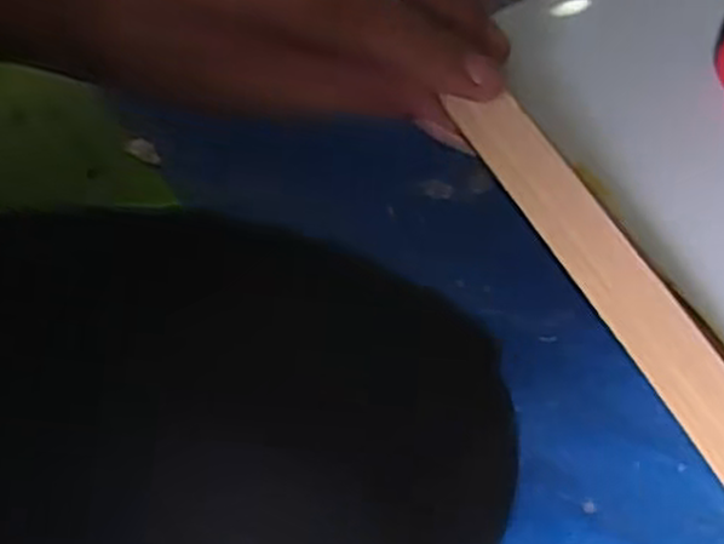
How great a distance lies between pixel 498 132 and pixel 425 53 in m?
0.032

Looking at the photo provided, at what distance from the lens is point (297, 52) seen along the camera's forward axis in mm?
293

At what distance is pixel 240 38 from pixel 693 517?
491 mm

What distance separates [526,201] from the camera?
0.281 meters

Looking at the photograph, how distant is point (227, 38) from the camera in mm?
297

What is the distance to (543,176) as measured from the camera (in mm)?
274

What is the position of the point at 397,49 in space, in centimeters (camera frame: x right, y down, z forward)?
(1.2, -6.2, 27.5)

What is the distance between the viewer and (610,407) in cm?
67.6

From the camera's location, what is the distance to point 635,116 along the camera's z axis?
0.304 metres

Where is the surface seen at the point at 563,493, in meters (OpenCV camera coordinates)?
(0.147, 0.162, 0.650)

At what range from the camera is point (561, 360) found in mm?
705

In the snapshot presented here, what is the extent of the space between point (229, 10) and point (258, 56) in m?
0.018

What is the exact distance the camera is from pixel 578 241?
0.263 m

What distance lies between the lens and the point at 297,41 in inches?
11.34

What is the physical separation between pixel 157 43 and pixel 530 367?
460 millimetres

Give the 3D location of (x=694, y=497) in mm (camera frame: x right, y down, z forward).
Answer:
(242, 163, 628)
